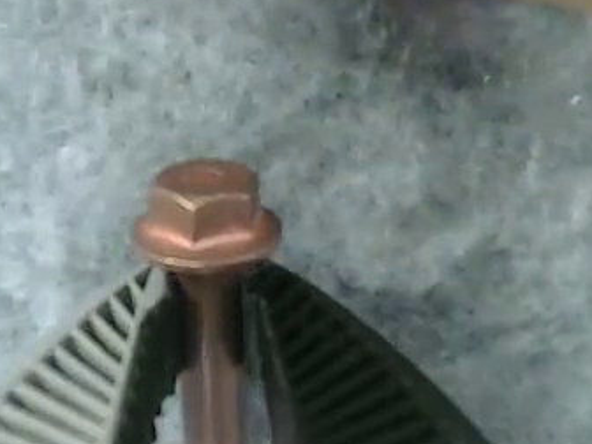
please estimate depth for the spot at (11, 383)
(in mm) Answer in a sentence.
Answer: That's 94 mm.
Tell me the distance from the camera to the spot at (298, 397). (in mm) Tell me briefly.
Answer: Approximately 97 mm.
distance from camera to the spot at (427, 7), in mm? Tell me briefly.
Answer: About 127 mm.
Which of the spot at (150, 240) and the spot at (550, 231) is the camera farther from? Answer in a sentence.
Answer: That's the spot at (550, 231).
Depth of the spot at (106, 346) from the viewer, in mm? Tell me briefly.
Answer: Roughly 101 mm.
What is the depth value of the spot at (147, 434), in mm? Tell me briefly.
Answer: 100 mm, roughly.
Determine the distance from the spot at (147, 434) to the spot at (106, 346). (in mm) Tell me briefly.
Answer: 12 mm or so.
